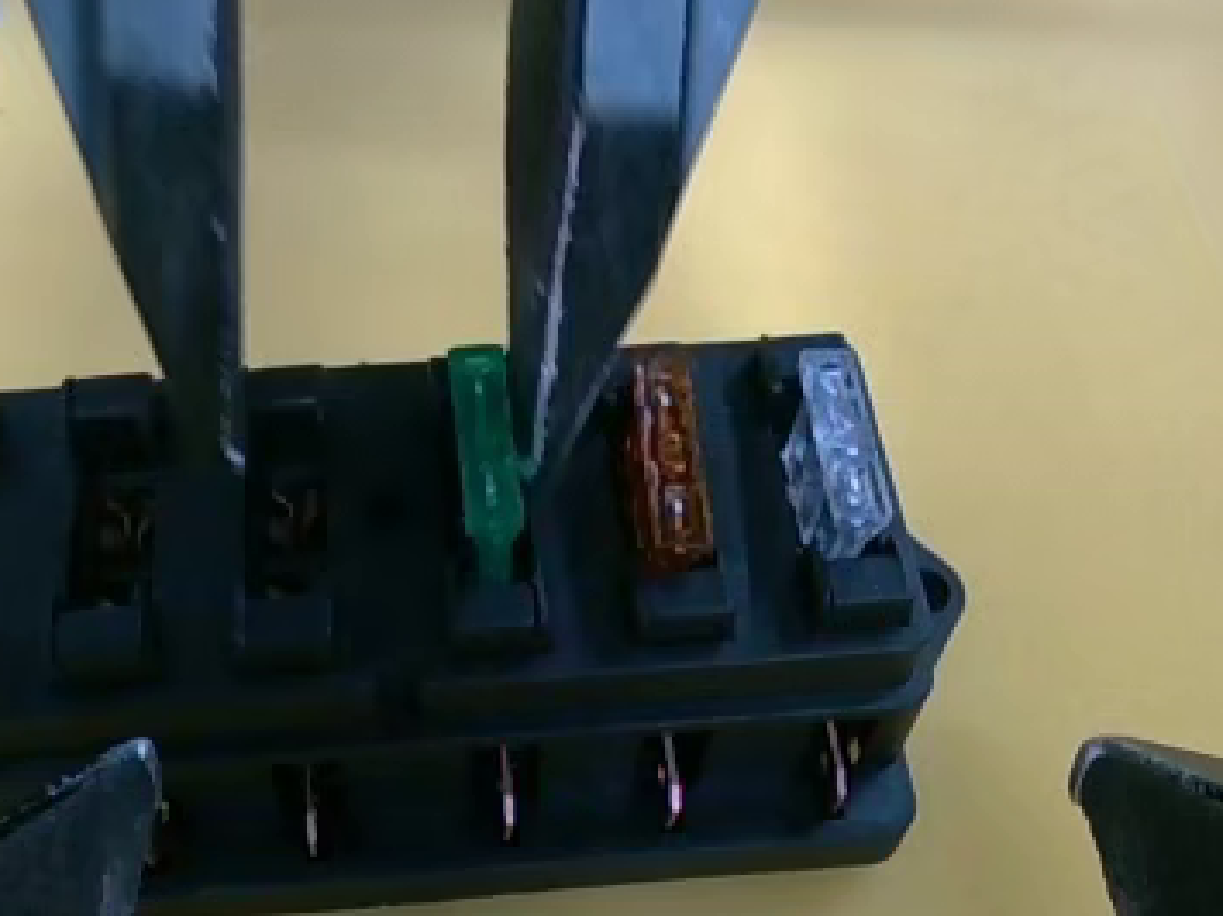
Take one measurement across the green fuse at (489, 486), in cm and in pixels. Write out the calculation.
Physical span ≈ 2.1 cm
Edge pixels: (477, 350), (499, 584)
Span in pixels = √((499 − 477)² + (584 − 350)²) = 235 px
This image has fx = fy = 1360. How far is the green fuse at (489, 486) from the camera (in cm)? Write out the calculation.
Depth = focal length × physical span / span in pixels = 1360 × 2.1 / 235 = 12.2 cm
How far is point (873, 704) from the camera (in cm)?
11.4
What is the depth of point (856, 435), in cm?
11.5
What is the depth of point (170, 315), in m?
0.099
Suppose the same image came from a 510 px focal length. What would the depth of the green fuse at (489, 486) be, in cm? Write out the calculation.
Depth = focal length × physical span / span in pixels = 510 × 2.1 / 235 = 4.6 cm
